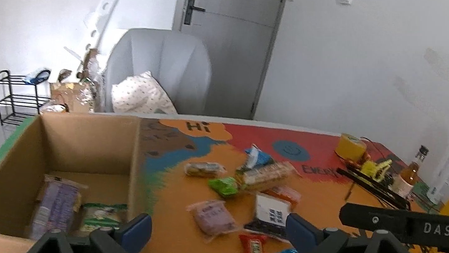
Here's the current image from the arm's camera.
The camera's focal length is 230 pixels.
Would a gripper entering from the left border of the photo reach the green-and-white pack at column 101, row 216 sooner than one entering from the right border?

yes

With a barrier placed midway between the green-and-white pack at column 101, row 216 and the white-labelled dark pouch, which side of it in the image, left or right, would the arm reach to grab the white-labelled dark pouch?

right

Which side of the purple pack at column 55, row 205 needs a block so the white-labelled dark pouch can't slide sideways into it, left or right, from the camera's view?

right

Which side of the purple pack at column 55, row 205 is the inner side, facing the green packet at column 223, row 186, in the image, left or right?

right

